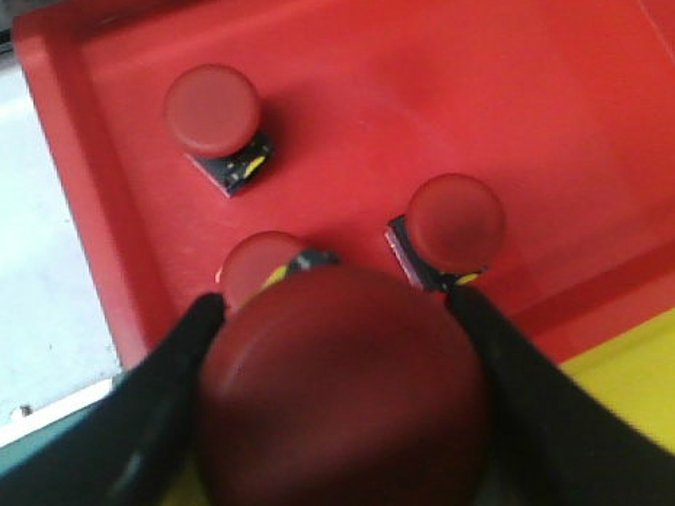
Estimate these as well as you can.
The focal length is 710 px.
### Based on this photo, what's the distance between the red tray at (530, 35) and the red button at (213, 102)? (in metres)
Around 0.186 m.

